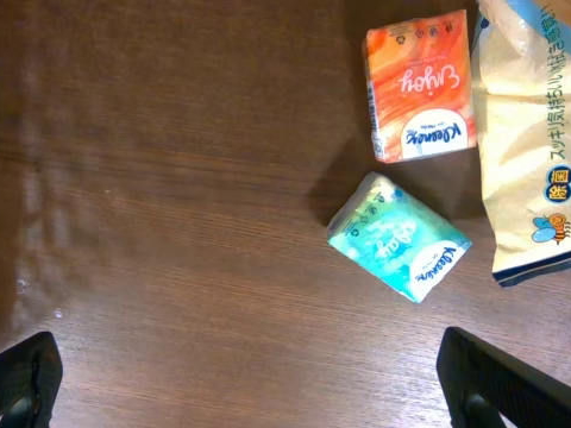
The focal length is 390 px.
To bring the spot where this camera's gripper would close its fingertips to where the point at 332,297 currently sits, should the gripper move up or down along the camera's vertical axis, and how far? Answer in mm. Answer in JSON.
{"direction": "down", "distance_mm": 27}

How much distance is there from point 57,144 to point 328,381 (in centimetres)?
26.4

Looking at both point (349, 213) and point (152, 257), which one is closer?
point (349, 213)

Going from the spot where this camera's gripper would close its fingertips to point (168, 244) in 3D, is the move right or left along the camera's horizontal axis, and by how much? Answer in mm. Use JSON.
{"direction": "left", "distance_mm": 76}

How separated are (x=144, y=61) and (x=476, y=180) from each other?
0.755ft

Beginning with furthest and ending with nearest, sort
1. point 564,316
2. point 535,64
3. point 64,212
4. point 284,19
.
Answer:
point 564,316 > point 64,212 > point 284,19 > point 535,64

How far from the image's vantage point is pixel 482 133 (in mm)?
235

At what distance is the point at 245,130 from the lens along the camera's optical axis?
254mm

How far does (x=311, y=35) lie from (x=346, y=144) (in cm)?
7.2

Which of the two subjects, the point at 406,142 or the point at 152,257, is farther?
the point at 152,257

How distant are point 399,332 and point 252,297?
11.0 cm

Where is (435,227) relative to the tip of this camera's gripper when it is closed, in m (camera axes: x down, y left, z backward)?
(-0.026, -0.099, -0.146)

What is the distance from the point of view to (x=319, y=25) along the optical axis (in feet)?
0.786

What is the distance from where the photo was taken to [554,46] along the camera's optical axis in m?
0.206

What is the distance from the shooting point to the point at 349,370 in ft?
0.979

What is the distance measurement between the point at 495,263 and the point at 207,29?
22.7 centimetres

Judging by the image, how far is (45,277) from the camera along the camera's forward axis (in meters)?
0.277

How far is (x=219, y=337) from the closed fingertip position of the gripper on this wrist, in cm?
20.9

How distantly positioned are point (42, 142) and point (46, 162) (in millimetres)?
14

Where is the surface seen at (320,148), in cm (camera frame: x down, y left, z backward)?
(-4.3, -2.2, -25.8)

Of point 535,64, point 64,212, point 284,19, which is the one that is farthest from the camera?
point 64,212

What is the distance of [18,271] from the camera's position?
27.6cm

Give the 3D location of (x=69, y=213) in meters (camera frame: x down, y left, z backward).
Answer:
(0.000, 0.156, -0.265)

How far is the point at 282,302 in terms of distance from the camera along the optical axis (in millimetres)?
284

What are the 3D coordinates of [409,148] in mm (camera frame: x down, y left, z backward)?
(-38, -71, -231)

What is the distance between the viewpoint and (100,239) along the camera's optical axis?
0.271 meters

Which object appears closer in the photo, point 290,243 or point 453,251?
point 453,251
